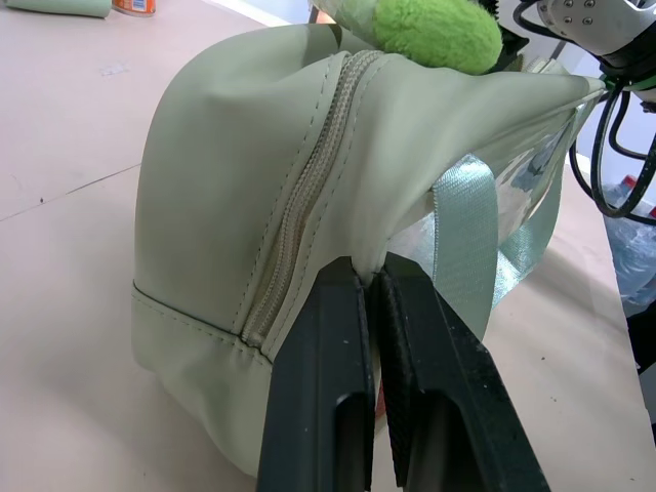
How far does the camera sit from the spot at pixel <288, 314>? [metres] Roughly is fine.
~0.11 metres
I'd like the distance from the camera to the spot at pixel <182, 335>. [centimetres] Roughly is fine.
~13 centimetres
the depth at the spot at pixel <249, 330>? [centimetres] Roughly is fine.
~12 centimetres
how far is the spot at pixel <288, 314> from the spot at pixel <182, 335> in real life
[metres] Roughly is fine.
~0.04 metres
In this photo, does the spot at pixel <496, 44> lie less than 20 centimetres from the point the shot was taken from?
yes
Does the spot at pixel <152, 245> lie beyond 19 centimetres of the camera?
no
